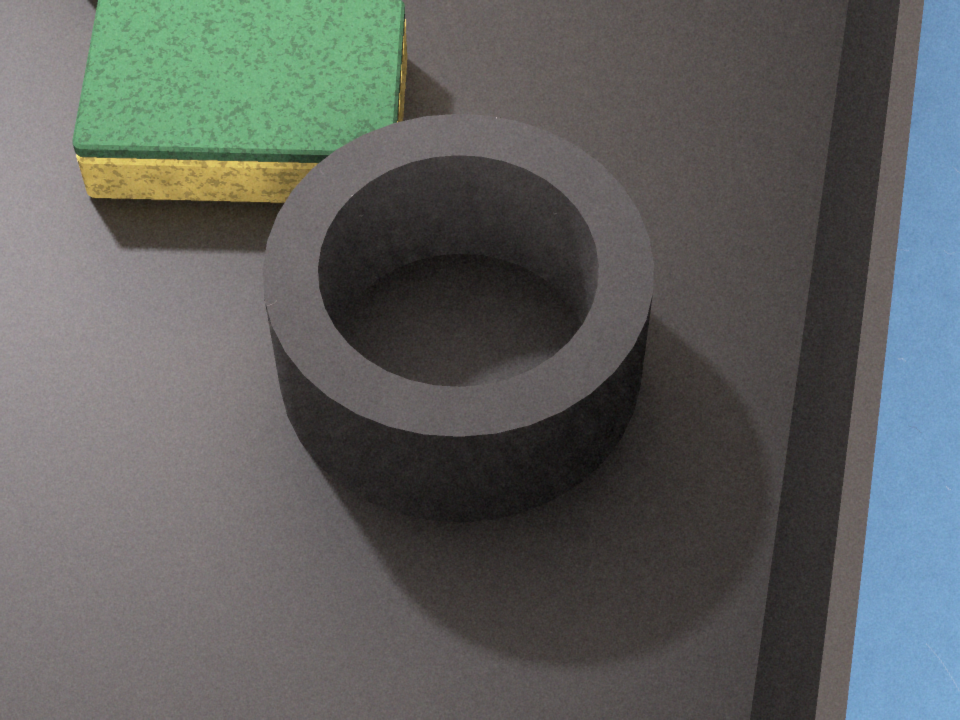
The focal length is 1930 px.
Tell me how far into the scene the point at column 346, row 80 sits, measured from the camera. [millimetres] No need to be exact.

Roughly 582 mm from the viewpoint.

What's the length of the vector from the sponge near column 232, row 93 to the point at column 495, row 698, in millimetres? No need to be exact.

About 201 mm.

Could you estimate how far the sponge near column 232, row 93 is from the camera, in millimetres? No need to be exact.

Its depth is about 580 mm.

